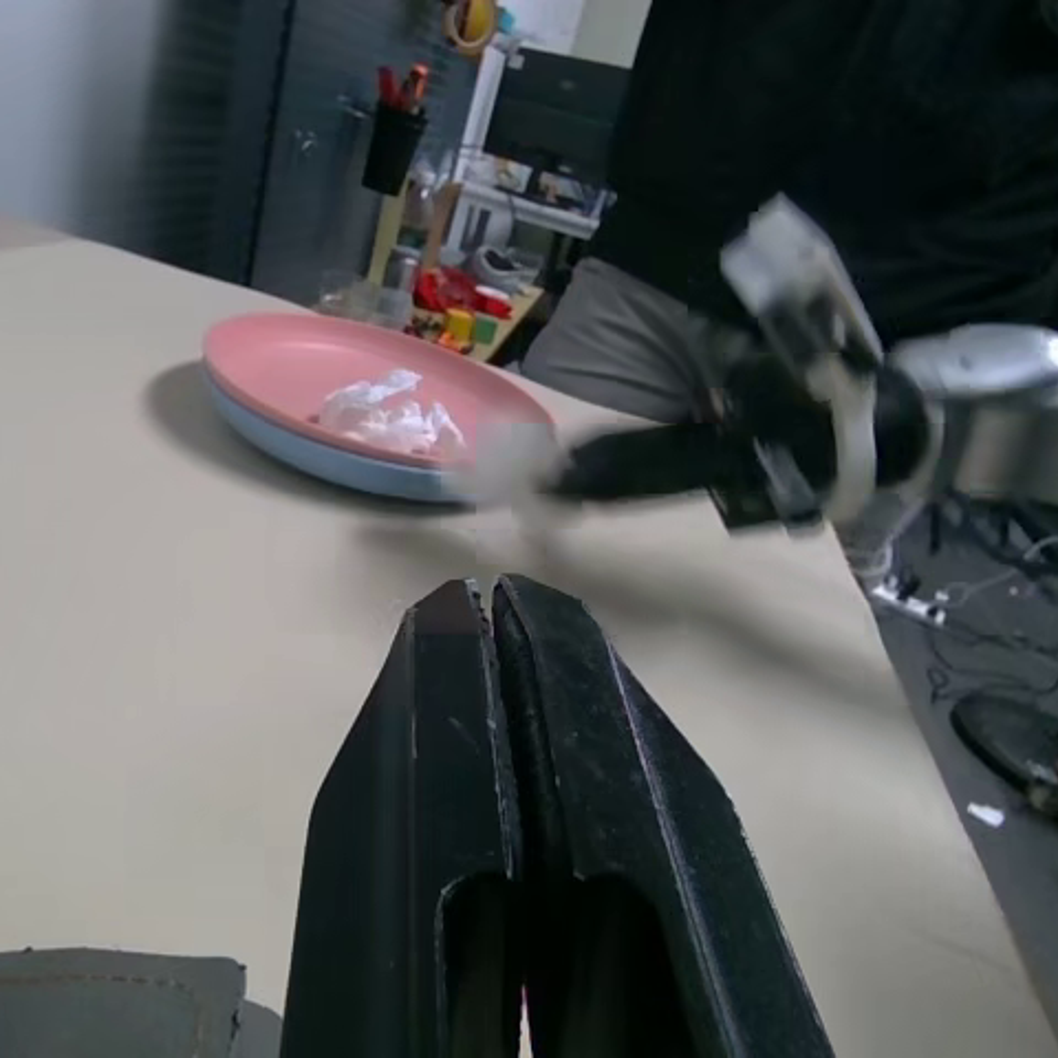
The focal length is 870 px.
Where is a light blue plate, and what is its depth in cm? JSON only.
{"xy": [344, 468], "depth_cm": 38.4}
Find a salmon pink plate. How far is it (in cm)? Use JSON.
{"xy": [300, 428], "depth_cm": 37.8}
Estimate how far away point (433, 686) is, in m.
0.07
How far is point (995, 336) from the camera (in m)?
0.35
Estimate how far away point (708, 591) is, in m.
0.41
